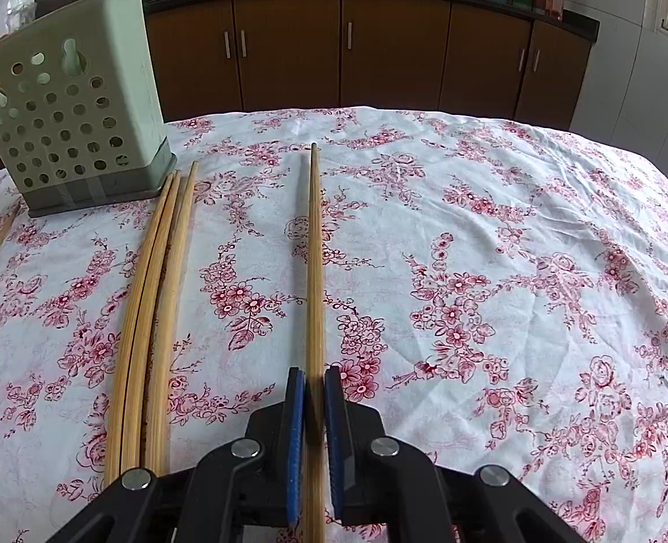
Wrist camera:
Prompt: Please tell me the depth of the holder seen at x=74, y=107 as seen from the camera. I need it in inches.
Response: Around 6.2 inches

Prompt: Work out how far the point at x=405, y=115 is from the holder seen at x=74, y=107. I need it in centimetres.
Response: Around 28.8 centimetres

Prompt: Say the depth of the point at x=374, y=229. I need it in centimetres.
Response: Around 19.8 centimetres

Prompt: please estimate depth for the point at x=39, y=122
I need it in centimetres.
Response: Around 15.6 centimetres

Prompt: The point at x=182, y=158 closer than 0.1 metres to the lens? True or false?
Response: False

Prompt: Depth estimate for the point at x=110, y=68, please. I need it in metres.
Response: Around 0.146 metres

